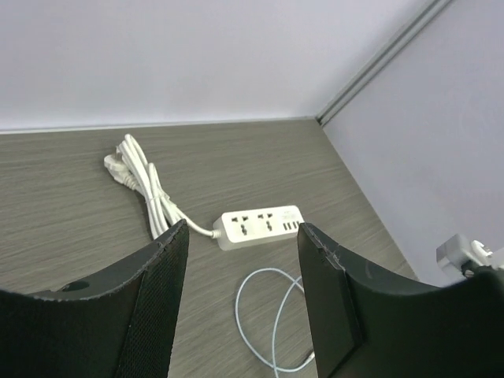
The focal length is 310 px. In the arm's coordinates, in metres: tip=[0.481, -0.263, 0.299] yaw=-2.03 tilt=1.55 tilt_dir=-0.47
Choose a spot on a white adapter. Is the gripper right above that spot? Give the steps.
White adapter: pixel (260, 226)
Spot straight below the gripper: (128, 345)
Offset right in the image: about 0.153 m
Offset up in the image: about 0.180 m
Image right, in the arm's axes = (cos(yaw), sin(yaw)) = (cos(-2.03), sin(-2.03)) = (-0.443, -0.896)
Image up, in the arm's axes = (-sin(yaw), cos(yaw)) = (0.896, -0.443)
Move = offset right * image right + offset up * image up = 0.153 * (-0.443, -0.896) + 0.180 * (0.896, -0.443) = (0.094, -0.217) m
New position = tip + move = (0.481, -0.263) + (0.094, -0.217) = (0.575, -0.480) m
Length of the move = sqrt(0.094^2 + (-0.217)^2) = 0.236 m
Lined up (within 0.02 m)? 0.236 >= 0.02, so no
